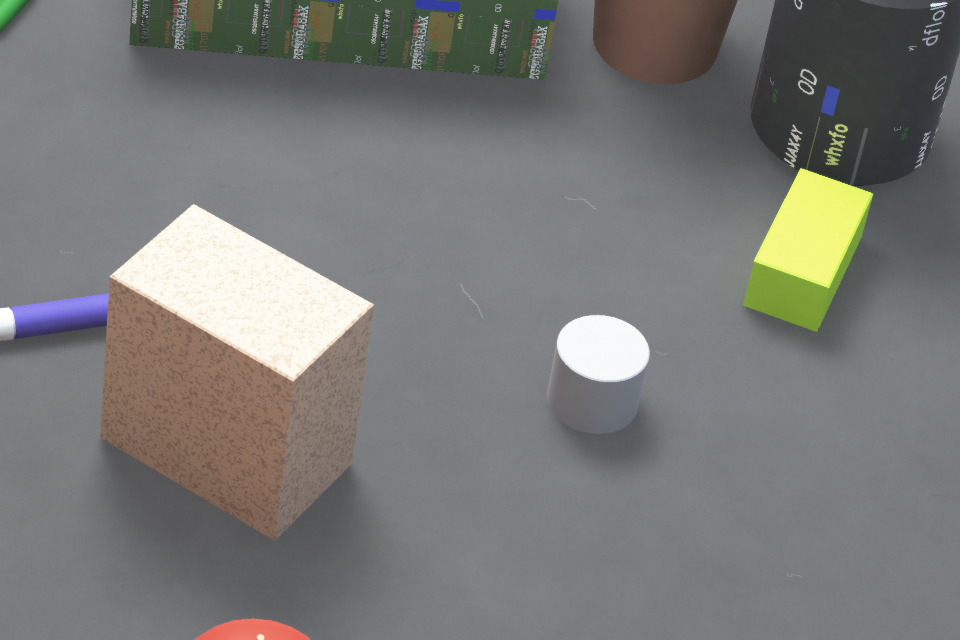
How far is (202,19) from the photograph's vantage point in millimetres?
1419

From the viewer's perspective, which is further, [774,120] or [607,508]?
[774,120]

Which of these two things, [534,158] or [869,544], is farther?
[534,158]

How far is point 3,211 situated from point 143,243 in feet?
0.19

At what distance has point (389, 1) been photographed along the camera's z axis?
1.41 metres

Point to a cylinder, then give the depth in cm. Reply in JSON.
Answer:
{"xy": [597, 374], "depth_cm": 127.9}

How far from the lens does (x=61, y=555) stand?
4.012 feet

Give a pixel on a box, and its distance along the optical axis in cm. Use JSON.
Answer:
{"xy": [234, 370], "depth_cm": 119.5}

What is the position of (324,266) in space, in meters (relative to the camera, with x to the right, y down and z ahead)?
(-0.063, -0.022, 1.347)

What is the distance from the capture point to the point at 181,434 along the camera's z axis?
1.24m

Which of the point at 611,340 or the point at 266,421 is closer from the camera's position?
the point at 266,421

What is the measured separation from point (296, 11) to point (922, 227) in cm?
28.1

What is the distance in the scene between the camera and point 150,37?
1.43 metres

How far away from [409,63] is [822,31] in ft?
0.61

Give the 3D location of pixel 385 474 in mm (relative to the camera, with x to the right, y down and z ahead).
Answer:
(-36, 59, 1271)

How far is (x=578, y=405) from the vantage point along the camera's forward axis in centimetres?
128.9

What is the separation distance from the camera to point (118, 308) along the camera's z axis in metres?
1.21

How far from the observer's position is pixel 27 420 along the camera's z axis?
1.27 metres

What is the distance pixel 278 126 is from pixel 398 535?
231 millimetres
